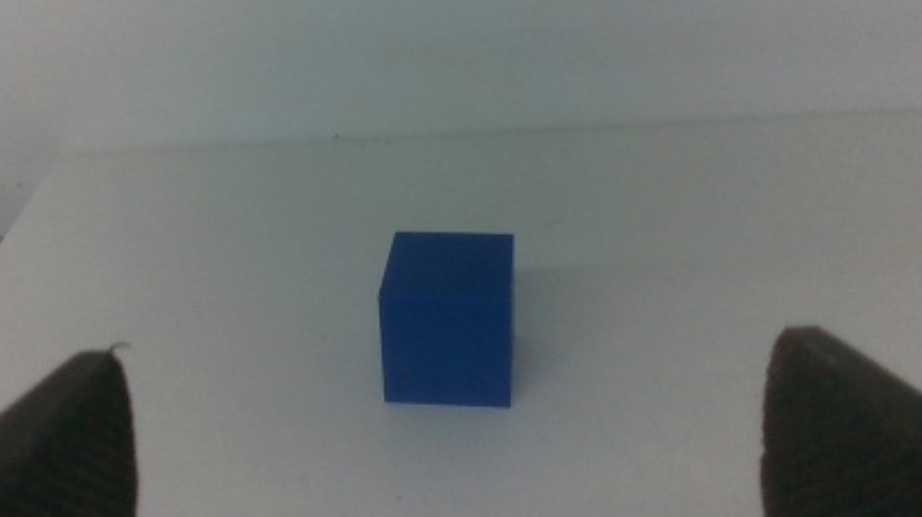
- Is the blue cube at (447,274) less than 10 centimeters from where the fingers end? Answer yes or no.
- no
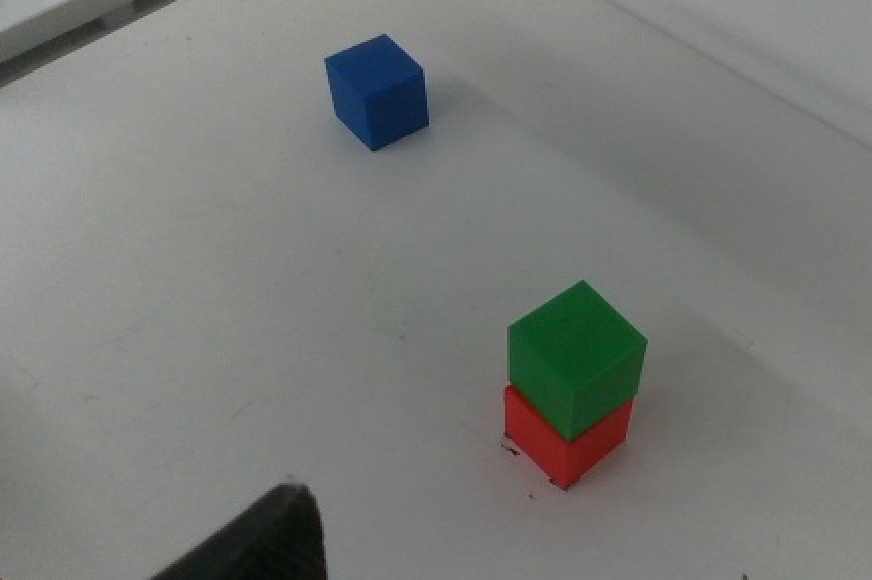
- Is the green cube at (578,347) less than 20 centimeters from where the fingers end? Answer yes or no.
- no
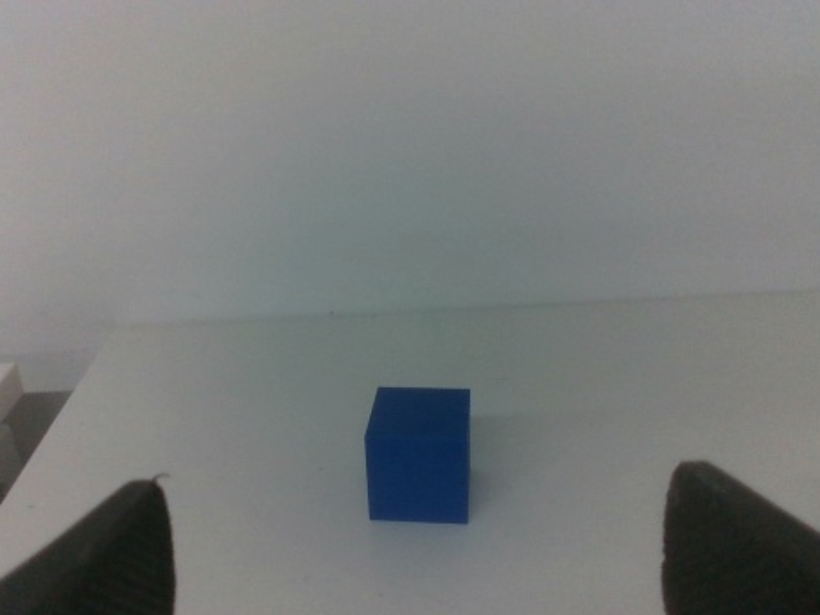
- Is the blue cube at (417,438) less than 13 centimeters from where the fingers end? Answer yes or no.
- no
